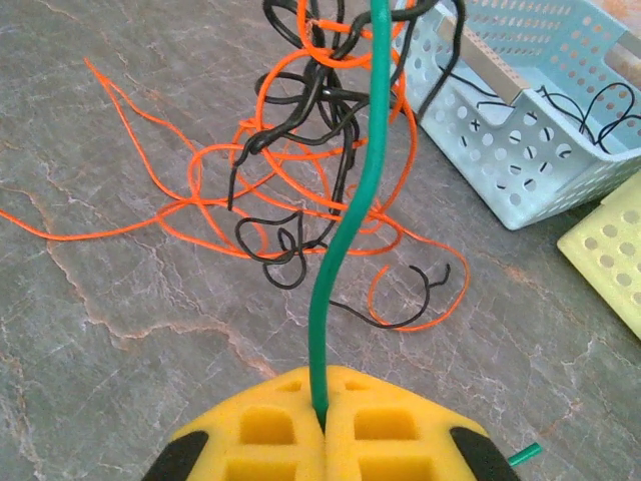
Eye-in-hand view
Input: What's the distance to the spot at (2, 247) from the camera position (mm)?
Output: roughly 172 mm
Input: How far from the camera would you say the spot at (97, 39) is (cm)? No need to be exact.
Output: roughly 27 cm
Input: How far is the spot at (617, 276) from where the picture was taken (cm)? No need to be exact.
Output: roughly 26 cm
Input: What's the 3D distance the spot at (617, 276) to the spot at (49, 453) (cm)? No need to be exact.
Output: roughly 32 cm
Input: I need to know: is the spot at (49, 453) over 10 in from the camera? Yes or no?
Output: no
